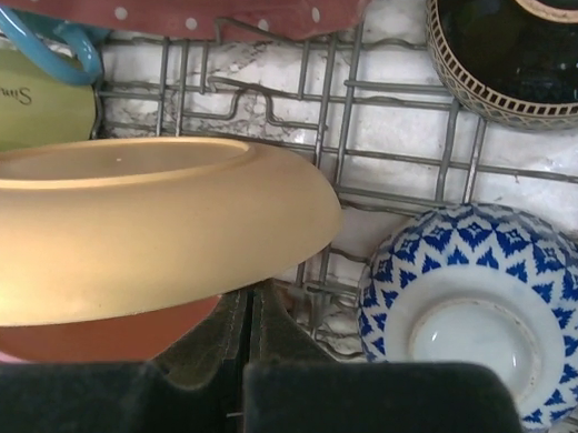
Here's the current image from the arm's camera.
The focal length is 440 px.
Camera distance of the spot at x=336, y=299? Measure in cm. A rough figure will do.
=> 27
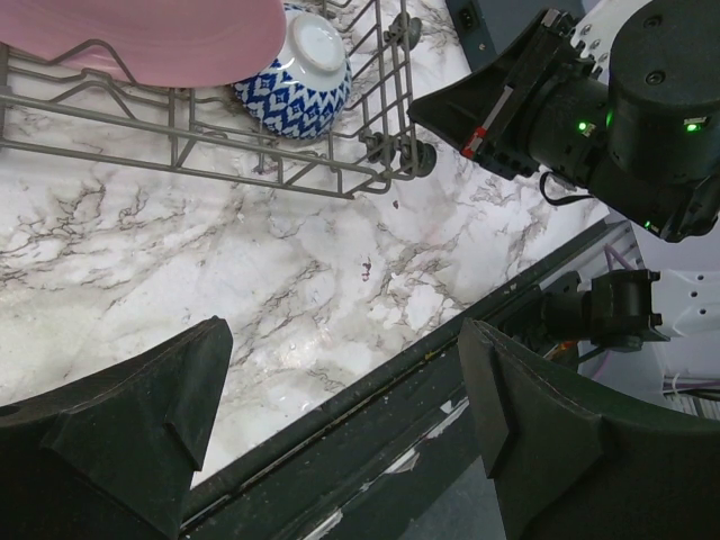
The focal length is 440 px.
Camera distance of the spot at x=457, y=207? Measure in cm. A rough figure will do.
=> 52
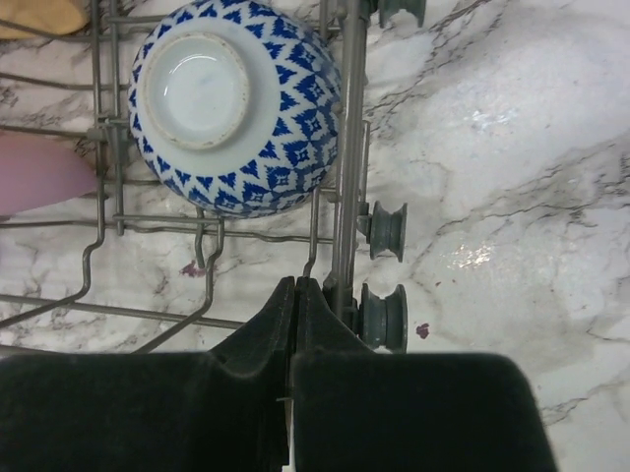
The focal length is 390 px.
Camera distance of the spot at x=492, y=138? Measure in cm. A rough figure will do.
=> 21
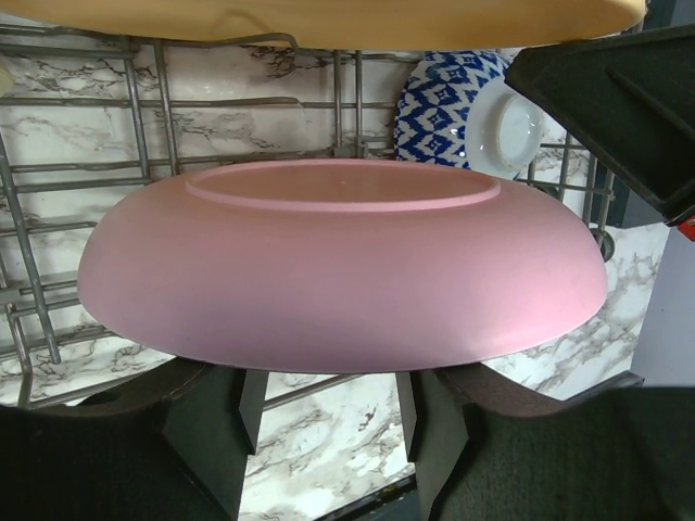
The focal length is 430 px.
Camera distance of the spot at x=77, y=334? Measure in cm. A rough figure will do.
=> 23
